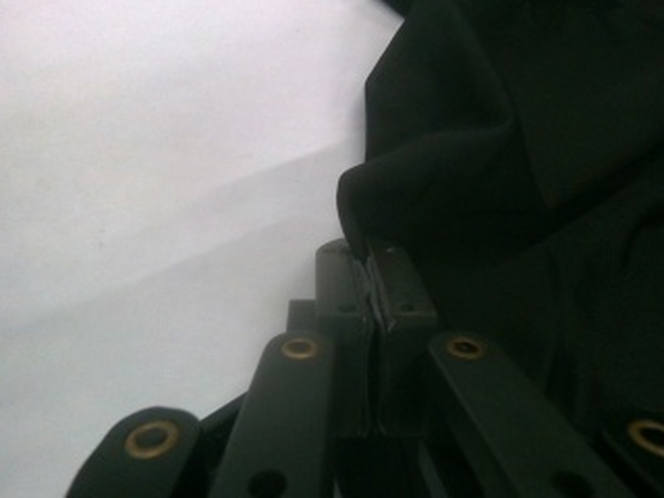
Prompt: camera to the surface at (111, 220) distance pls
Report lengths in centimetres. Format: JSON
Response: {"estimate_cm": 12.0}

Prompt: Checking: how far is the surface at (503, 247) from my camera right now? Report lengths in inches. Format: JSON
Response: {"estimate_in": 5.2}

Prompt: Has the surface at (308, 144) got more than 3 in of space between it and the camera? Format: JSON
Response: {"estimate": true}

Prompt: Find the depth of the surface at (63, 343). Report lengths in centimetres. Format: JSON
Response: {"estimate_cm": 10.7}

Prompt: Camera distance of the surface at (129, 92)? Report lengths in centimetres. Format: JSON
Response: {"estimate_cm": 13.5}

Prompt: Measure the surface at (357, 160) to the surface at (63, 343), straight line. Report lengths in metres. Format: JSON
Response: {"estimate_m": 0.097}

